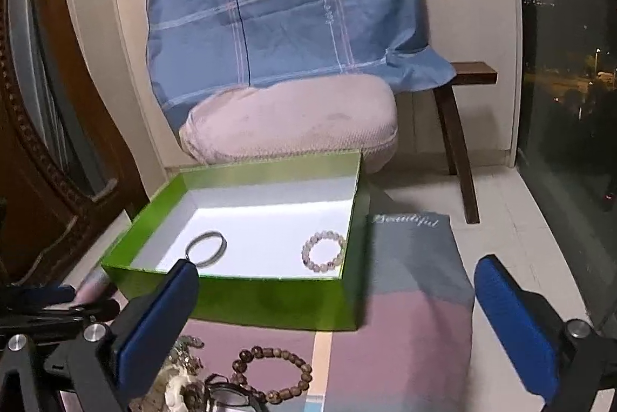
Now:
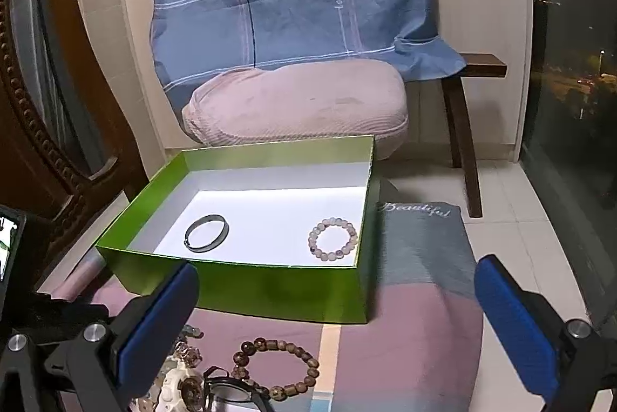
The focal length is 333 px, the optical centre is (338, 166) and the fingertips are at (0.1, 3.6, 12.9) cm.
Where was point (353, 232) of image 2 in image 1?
[343, 244]
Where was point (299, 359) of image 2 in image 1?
[293, 365]
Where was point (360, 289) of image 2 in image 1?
[349, 299]
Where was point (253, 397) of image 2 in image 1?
[251, 400]
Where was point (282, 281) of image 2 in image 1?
[276, 292]
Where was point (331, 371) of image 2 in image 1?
[324, 376]
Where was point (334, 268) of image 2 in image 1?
[325, 279]
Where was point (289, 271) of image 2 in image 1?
[282, 282]
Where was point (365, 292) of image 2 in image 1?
[354, 302]
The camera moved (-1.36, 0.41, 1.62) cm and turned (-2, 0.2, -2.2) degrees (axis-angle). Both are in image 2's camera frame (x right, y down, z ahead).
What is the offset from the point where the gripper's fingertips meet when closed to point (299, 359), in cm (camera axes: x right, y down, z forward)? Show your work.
In image 1: (293, 365)
Lens distortion: too large to triangulate
Estimated depth ~ 23.3 cm
Right of the camera ~ -3.1 cm
Down from the camera ~ 15.4 cm
From the fingertips = (right, down, depth) - fingertips = (-3.1, 15.4, 23.3) - (0.1, 3.6, 12.9) = (-3.2, 11.8, 10.4) cm
Between the fingers? no
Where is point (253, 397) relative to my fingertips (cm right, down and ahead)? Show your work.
In image 1: (251, 400)
Lens distortion: too large to triangulate
Estimated depth ~ 19.3 cm
Right of the camera ~ -6.1 cm
Down from the camera ~ 16.7 cm
From the fingertips = (right, down, depth) - fingertips = (-6.1, 16.7, 19.3) - (0.1, 3.6, 12.9) = (-6.2, 13.1, 6.4) cm
Between the fingers? no
